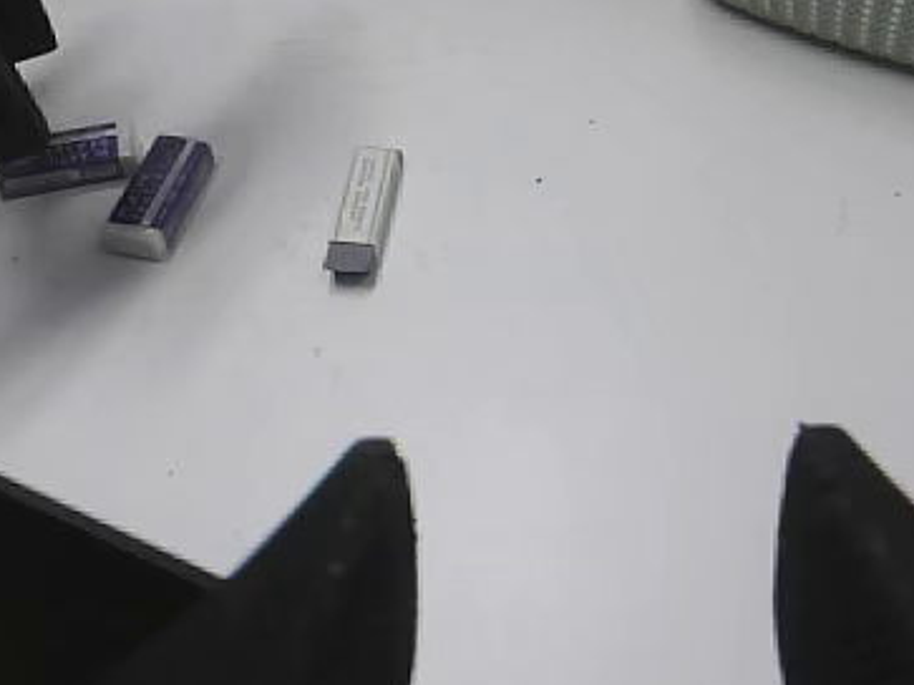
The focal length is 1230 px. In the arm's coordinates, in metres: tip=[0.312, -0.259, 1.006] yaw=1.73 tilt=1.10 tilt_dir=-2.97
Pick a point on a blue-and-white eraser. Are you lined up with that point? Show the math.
Blue-and-white eraser: pixel (152, 210)
Going straight down, the gripper lands: below the picture
Gap right in the picture ≈ -0.152 m
Gap up in the picture ≈ 0.223 m
Picture right, in the arm's axes = (cos(yaw), sin(yaw)) = (cos(1.73), sin(1.73)) = (-0.159, 0.987)
Picture up, in the arm's axes = (-sin(yaw), cos(yaw)) = (-0.987, -0.159)
Move = gap right × picture right + gap up × picture up = -0.152 × (-0.159, 0.987) + 0.223 × (-0.987, -0.159) = (-0.196, -0.185) m
Goal = tip + move = (0.312, -0.259) + (-0.196, -0.185) = (0.116, -0.444) m
Distance to move = √((-0.196)² + (-0.185)²) = 0.270 m
Lined up (within 0.02 m)? 0.270 ≥ 0.02, so no
